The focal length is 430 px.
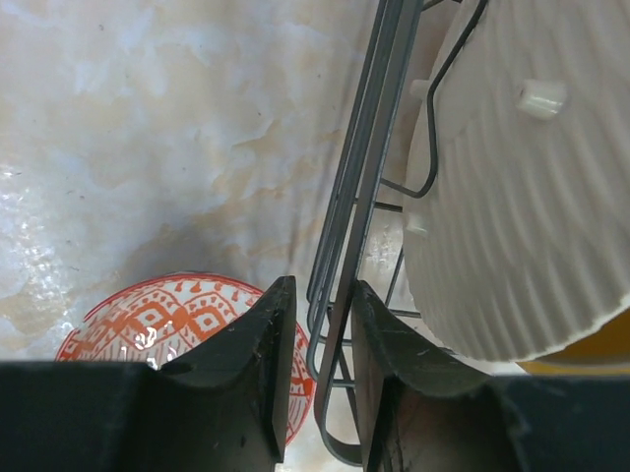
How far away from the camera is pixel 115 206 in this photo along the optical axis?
0.217m

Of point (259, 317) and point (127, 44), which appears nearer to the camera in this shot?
point (259, 317)

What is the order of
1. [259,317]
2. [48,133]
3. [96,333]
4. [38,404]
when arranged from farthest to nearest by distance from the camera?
[48,133]
[96,333]
[259,317]
[38,404]

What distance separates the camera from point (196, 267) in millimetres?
236

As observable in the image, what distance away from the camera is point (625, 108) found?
0.084m

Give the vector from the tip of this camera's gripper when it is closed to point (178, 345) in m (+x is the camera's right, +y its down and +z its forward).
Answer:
(-0.060, 0.027, 0.032)

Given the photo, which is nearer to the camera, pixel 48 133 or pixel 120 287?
pixel 48 133

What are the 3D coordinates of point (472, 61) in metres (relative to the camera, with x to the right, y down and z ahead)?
(0.052, -0.058, 0.141)

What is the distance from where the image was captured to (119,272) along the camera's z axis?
0.227 meters

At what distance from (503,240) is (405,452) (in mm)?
76

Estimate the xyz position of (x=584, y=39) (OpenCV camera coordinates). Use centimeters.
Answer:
(6.0, -4.4, 9.3)

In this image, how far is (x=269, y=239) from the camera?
24.2cm

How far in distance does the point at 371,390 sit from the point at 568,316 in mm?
49

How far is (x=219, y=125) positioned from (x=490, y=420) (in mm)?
206

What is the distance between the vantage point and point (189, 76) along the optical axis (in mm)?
208

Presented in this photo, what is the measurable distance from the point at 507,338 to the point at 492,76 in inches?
3.05

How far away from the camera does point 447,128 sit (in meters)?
0.153

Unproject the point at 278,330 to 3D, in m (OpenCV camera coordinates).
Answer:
(-0.009, 0.022, 0.101)

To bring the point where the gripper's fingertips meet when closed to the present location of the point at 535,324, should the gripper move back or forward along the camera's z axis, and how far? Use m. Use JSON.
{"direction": "back", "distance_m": 0.043}

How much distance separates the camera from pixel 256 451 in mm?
72

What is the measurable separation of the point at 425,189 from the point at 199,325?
0.110 meters

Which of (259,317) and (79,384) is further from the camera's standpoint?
(259,317)

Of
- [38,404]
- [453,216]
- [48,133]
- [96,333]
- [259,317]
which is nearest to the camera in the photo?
[38,404]

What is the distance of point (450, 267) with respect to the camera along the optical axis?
0.146m

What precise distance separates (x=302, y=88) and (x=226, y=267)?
0.106 m

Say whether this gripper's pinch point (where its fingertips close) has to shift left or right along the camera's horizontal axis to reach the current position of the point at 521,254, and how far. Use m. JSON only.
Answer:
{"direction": "right", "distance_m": 0.052}

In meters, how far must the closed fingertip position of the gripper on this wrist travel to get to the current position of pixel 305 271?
0.104
